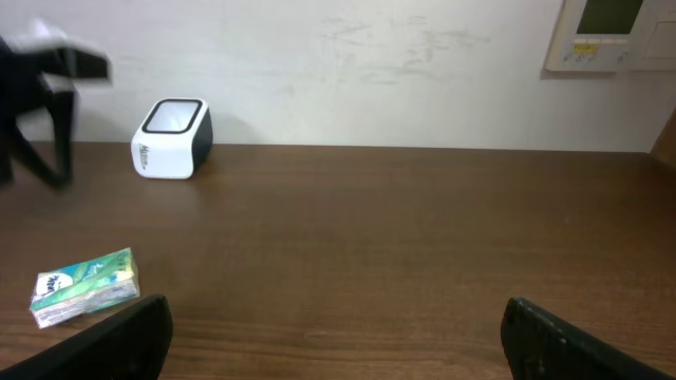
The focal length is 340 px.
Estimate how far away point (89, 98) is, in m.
0.600
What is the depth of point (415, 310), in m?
0.306
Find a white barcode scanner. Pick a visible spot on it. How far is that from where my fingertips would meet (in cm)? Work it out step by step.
Where the fingertips would meet: at (334, 314), depth ≈ 9.5 cm
White barcode scanner: at (172, 140), depth ≈ 48.7 cm
Forward = object depth − fingertip depth = 48.7 − 9.5 = 39.2 cm
Right of the fingertips ≈ -23.1 cm
Down from the fingertips ≈ -10.3 cm
Distance = √(forward² + right² + down²) = √(39.2² + (-23.1)² + (-10.3)²) = 46.7 cm
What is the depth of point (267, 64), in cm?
56.5
